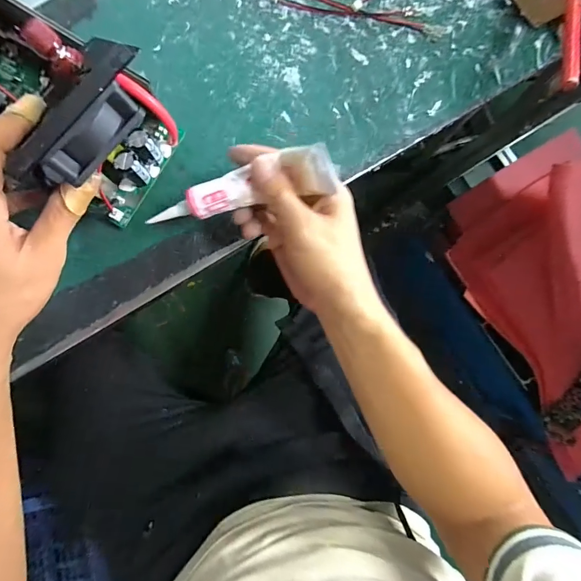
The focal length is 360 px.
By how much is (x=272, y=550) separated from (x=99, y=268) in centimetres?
29.7

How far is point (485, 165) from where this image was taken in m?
1.048

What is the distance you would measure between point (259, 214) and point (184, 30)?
0.609 ft

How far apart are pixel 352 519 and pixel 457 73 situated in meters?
0.430

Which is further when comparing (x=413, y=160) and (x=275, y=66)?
(x=413, y=160)

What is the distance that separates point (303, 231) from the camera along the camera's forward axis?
239 mm

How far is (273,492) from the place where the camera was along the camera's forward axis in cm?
45.3

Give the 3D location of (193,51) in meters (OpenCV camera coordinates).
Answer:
(-0.087, -0.211, 0.302)

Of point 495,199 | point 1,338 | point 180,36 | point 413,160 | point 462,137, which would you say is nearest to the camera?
point 1,338

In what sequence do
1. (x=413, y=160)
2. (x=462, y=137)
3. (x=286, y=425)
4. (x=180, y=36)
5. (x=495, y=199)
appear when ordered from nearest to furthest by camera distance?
(x=180, y=36) < (x=286, y=425) < (x=495, y=199) < (x=462, y=137) < (x=413, y=160)

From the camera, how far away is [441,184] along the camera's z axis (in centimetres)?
109.9

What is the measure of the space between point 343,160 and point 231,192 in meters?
0.116

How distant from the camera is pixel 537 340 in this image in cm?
80.0

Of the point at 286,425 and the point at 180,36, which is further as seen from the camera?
the point at 286,425

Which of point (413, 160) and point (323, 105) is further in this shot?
point (413, 160)

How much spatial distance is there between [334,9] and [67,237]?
299 mm

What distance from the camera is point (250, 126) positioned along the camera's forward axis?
30.5 centimetres

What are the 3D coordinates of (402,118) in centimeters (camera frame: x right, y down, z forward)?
(9.8, -15.3, 32.2)

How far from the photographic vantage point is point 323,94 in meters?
0.313

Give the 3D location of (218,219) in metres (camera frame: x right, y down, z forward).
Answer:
(-0.063, -0.061, 0.304)

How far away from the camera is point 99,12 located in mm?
294

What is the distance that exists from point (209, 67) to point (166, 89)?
0.140 ft

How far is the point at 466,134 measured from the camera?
1024 mm
